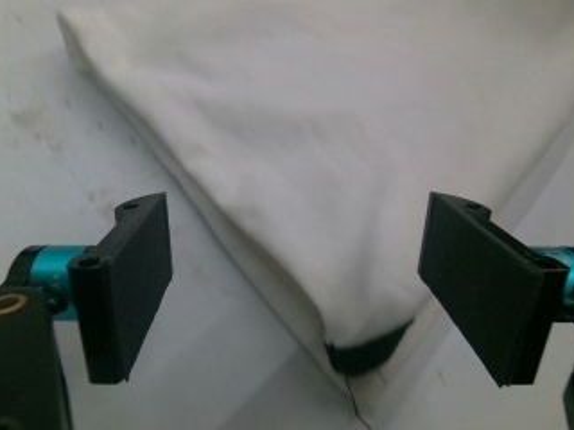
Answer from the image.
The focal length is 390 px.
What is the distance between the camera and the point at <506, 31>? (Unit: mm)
It's 263 mm away.
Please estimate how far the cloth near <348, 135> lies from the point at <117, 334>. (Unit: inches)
roughly 5.3 in
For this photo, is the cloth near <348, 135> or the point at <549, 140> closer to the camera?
The cloth near <348, 135>, by the look of it.
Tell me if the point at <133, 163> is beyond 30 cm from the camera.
no
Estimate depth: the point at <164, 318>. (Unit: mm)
114 mm from the camera.
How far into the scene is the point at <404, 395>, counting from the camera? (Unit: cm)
Depth: 12.2 cm.
